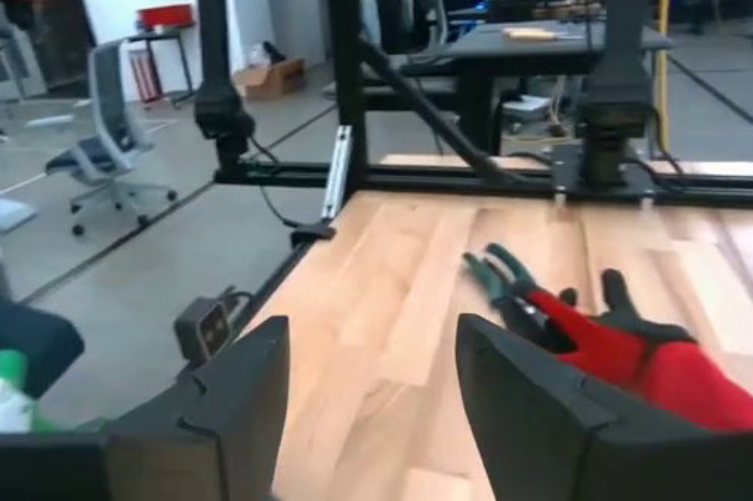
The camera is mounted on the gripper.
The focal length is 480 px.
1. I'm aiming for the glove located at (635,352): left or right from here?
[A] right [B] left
[A]
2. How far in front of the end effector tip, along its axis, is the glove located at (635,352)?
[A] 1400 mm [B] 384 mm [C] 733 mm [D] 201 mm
[D]
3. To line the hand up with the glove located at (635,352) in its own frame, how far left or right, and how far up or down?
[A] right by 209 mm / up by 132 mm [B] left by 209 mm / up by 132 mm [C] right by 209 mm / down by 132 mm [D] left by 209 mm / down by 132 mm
[C]
